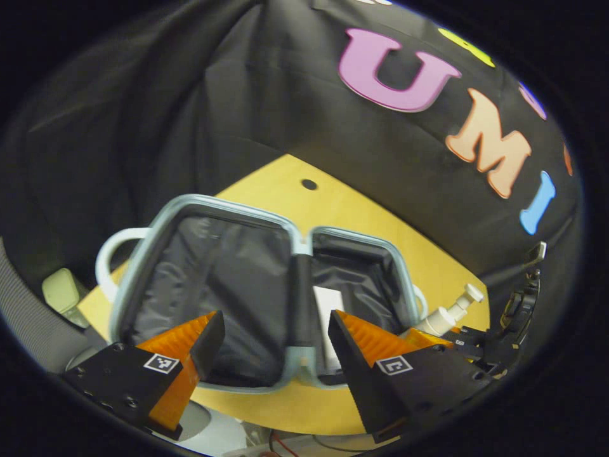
**Find the distance between pixel [242, 224] and the camera.
A: 51cm
B: 33cm**
B

**Work out how far pixel [268, 303] is from the camera's viewpoint.
A: 37cm
B: 26cm
C: 18cm**
B

**If I'm looking through this camera, how far away is pixel [431, 254]?
A: 129cm
B: 61cm**
B

**what depth is pixel [271, 353] at
A: 21cm
B: 13cm**
A

**What distance is pixel [360, 290] from the camera at?
A: 37cm
B: 62cm
C: 103cm**
A

**Which one is less deep in the scene, pixel [342, 354] or pixel [408, 192]?
A: pixel [342, 354]
B: pixel [408, 192]**
A

